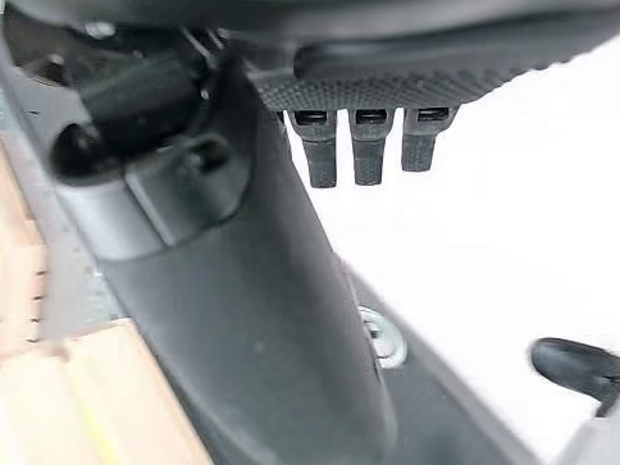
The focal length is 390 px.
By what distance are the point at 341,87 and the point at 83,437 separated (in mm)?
447

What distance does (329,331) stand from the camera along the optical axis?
0.246 feet

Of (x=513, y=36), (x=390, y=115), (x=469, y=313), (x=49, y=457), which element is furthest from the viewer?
(x=469, y=313)

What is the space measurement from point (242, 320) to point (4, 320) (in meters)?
0.838

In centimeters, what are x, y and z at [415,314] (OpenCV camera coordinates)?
(19.0, 14.5, 68.9)

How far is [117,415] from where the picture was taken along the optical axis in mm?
411

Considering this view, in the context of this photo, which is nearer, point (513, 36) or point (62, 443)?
point (513, 36)

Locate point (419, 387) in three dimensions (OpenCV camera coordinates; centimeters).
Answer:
(17.3, 24.2, 60.8)

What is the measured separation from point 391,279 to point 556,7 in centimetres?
68.6

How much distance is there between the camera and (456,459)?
533mm

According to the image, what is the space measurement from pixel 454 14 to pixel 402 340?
68.2 centimetres

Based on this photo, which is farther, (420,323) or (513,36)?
(420,323)

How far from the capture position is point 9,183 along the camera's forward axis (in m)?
0.789

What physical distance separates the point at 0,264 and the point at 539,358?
33.45 inches

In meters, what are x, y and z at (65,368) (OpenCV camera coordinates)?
(-0.261, 0.145, 0.431)

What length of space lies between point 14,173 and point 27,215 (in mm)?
115

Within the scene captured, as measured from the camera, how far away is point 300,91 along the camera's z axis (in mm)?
72

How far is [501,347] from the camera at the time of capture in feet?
1.959

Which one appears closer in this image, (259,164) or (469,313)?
(259,164)

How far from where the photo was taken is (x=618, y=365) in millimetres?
496

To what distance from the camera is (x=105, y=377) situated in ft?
1.431

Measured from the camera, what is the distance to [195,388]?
0.228 feet

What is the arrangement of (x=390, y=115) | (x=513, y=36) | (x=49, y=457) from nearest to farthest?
(x=513, y=36), (x=390, y=115), (x=49, y=457)
